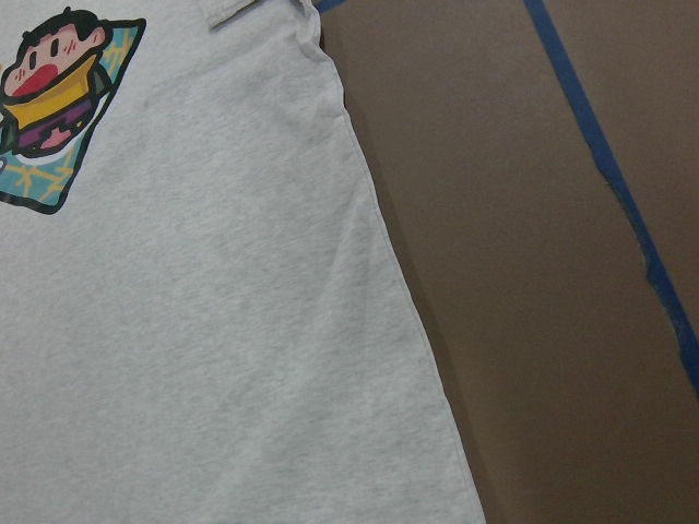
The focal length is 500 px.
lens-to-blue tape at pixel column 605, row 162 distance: 10.8 inches
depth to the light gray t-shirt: 13.3 inches
